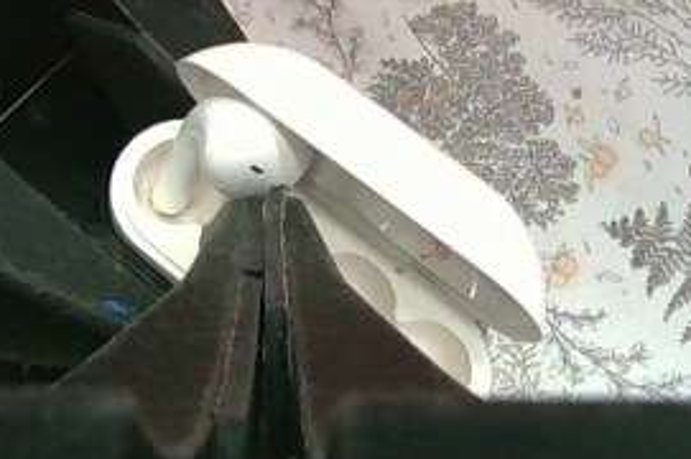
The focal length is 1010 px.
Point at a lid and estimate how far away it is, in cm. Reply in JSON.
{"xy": [381, 169], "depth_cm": 14.1}
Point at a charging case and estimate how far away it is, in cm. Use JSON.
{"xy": [432, 246], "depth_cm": 14.1}
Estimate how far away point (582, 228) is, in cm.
49.2
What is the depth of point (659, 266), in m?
0.481
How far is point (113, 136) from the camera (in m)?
0.200
